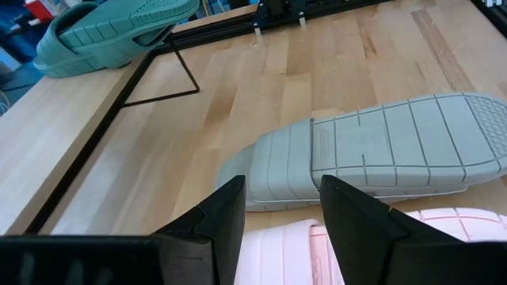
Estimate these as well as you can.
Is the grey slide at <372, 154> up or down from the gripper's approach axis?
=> It's down in the gripper's frame.
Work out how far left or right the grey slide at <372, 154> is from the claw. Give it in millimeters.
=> Probably 105 mm to the right.
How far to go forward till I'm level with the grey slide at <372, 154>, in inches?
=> Approx. 5.5 in.
